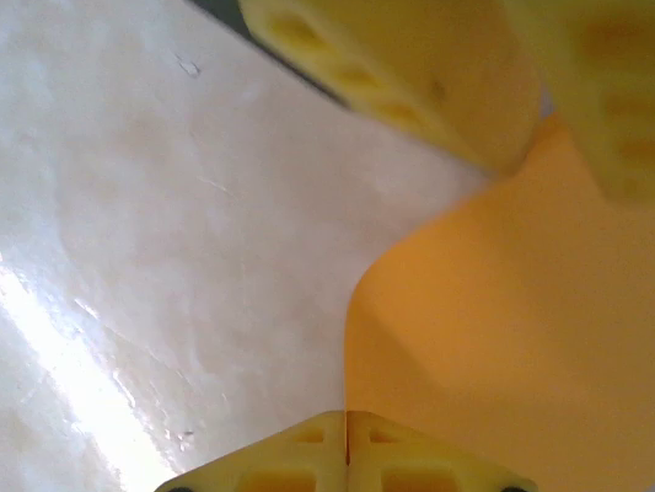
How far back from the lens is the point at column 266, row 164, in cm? Seen from the camera, the point at column 266, row 164 lies at a depth of 12.7 cm.
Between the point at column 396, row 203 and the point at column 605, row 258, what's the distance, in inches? The distance separating the point at column 396, row 203 and the point at column 605, row 258 is roughly 2.3 in.
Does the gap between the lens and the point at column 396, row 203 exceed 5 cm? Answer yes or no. Yes.
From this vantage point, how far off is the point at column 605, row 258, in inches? The depth of the point at column 605, row 258 is 5.0 in.
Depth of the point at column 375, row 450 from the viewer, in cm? The camera sees the point at column 375, row 450 at a depth of 7.3 cm.
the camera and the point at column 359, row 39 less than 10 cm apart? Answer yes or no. Yes.
